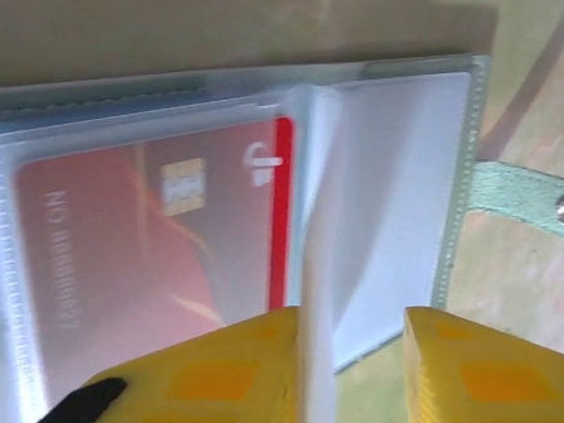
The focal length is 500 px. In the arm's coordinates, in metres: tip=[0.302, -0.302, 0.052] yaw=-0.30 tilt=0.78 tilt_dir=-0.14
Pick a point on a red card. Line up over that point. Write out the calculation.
Red card: at (136, 234)
Where the gripper would land: (266, 236)
Error right in the picture ≈ -0.028 m
Error up in the picture ≈ 0.013 m
Picture right, in the arm's axes = (cos(yaw), sin(yaw)) = (cos(-0.30), sin(-0.30)) = (0.955, -0.296)
Picture up, in the arm's axes = (-sin(yaw), cos(yaw)) = (0.296, 0.955)
Move = error right × picture right + error up × picture up = -0.028 × (0.955, -0.296) + 0.013 × (0.296, 0.955) = (-0.023, 0.021) m
New position = tip + move = (0.302, -0.302) + (-0.023, 0.021) = (0.279, -0.281) m
Length of the move = √((-0.023)² + 0.021²) = 0.031 m
Lined up already (within 0.02 m)? 0.031 ≥ 0.02, so no
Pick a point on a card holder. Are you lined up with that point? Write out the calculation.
Card holder: at (457, 171)
Where the gripper would land: (266, 236)
Error right in the picture ≈ 0.077 m
Error up in the picture ≈ -0.010 m (measured parallel to the ground, though from here the point appears above the landing spot)
Picture right, in the arm's axes = (cos(yaw), sin(yaw)) = (cos(-0.30), sin(-0.30)) = (0.955, -0.296)
Picture up, in the arm's axes = (-sin(yaw), cos(yaw)) = (0.296, 0.955)
Move = error right × picture right + error up × picture up = 0.077 × (0.955, -0.296) + (-0.010) × (0.296, 0.955) = (0.071, -0.032) m
New position = tip + move = (0.302, -0.302) + (0.071, -0.032) = (0.373, -0.334) m
Length of the move = √(0.071² + (-0.032)²) = 0.078 m
Lined up (within 0.02 m)? 0.078 ≥ 0.02, so no
